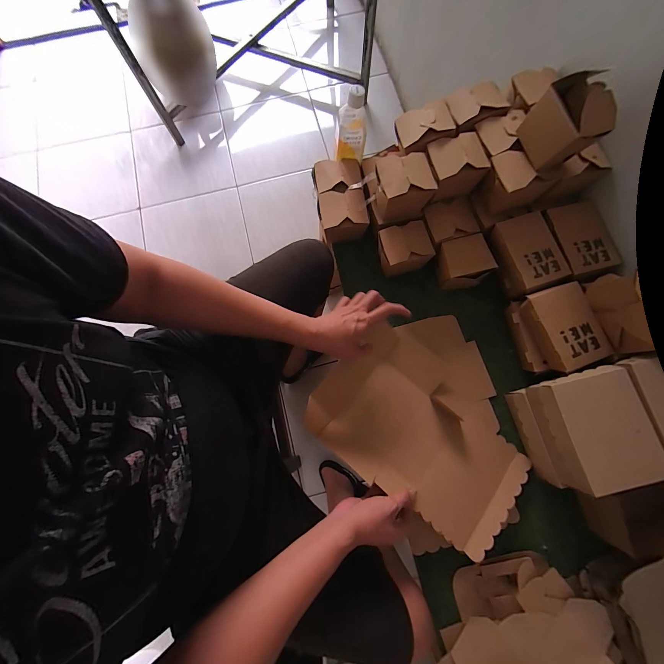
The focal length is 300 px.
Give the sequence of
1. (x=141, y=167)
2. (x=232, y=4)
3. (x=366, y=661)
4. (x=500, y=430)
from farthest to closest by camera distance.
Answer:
(x=232, y=4) → (x=141, y=167) → (x=500, y=430) → (x=366, y=661)

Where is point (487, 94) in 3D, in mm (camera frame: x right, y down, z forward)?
(302, -462, 586)

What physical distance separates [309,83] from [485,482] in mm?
1701

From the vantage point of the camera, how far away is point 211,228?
132.6cm

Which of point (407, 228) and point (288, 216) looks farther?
point (288, 216)

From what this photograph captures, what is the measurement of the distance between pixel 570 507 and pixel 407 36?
1707mm

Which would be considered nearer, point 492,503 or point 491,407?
point 492,503

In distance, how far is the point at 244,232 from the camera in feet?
4.397

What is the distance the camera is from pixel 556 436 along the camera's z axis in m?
0.489

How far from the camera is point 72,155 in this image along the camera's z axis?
4.397 feet

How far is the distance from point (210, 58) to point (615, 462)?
182.6cm

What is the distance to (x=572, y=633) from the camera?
50.3 cm

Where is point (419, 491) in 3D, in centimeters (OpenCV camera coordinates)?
(16.0, 29.3, 55.2)

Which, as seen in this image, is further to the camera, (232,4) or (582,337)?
(232,4)

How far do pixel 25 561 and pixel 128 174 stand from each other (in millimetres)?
1572

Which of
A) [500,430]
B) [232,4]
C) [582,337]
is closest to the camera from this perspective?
[582,337]

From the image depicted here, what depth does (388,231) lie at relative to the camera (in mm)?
626

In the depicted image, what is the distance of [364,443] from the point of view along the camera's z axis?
58.0 cm

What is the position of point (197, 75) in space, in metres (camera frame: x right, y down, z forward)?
(-0.575, -1.092, 1.283)

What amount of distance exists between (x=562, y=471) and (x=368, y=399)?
13.36 inches

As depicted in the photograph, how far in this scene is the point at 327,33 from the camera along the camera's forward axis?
1.586 m

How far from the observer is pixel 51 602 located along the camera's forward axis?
0.175m

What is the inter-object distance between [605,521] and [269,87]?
2021 millimetres
